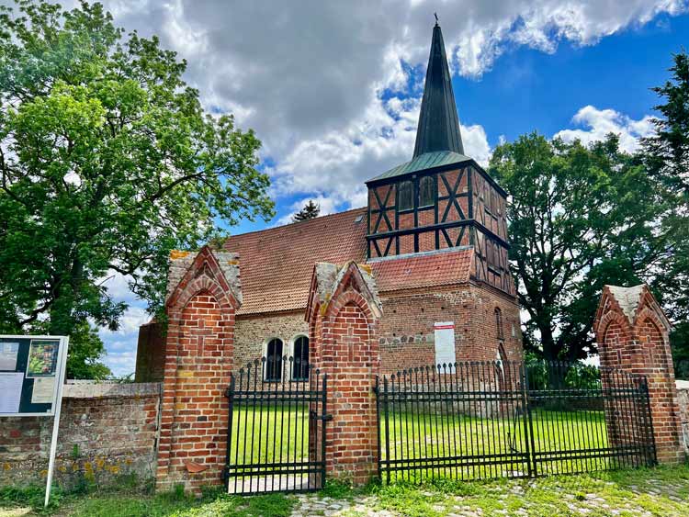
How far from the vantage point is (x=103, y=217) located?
36.9ft

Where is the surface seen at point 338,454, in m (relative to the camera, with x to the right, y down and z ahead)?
(-0.08, 2.52, 6.15)

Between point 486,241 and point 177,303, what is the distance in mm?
15430

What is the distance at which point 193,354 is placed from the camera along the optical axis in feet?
19.3

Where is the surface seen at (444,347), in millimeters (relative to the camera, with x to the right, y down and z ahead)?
(3522, 3149, 16844)

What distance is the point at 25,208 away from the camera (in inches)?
440

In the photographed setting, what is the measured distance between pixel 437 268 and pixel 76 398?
1402cm

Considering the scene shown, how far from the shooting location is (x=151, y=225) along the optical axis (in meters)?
13.2

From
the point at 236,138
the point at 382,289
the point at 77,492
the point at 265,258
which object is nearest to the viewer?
the point at 77,492

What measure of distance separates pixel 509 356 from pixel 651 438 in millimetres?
11522

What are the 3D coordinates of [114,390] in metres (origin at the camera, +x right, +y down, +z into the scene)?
(-2.77, 1.59, 5.74)

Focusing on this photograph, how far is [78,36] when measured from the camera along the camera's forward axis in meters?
13.4

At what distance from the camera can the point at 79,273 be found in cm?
1209

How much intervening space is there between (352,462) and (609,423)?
15.8 feet

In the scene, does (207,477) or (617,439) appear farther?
(617,439)

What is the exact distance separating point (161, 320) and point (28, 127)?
19.6 ft

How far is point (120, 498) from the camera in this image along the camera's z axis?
5.37m

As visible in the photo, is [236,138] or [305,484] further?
[236,138]

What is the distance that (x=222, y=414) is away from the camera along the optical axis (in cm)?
583

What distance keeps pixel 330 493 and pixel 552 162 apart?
22.4m

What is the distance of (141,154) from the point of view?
12.8m

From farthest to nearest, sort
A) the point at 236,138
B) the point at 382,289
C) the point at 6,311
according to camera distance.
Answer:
the point at 382,289 > the point at 236,138 > the point at 6,311

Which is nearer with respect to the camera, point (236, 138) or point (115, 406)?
point (115, 406)
